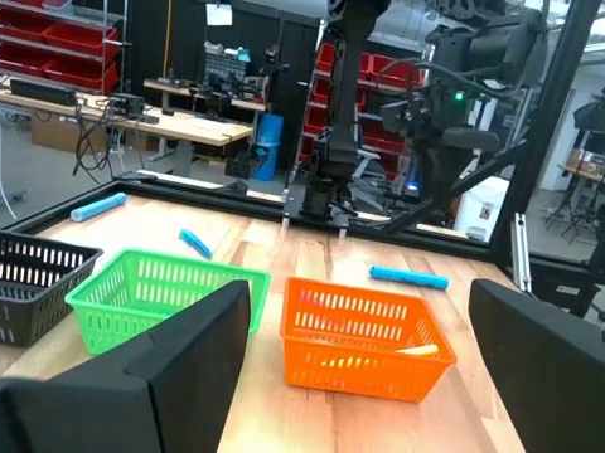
By my estimate, the point at (430, 66) is 19.3 inches from the camera.
The distance between the lens and the point at (261, 246) is 25.6 inches.
The point at (328, 370) lies at roughly 13.7 inches from the camera.
The distance separating the point at (328, 370) and the point at (282, 128) is roughly 141.4 inches.
